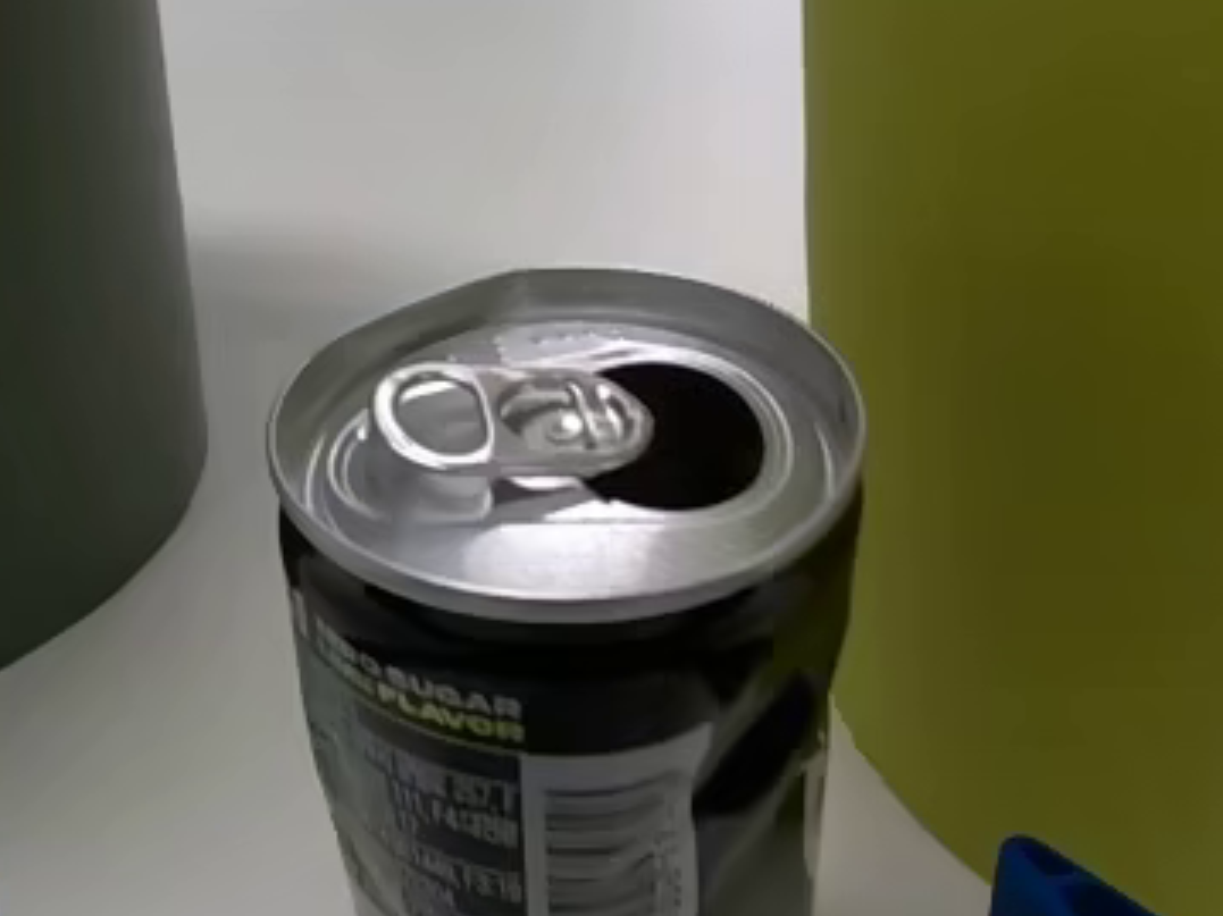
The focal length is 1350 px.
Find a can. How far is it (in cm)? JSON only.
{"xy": [570, 628], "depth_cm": 10.0}
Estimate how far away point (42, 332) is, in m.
0.228
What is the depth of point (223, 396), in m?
0.320
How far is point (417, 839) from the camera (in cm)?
11.8
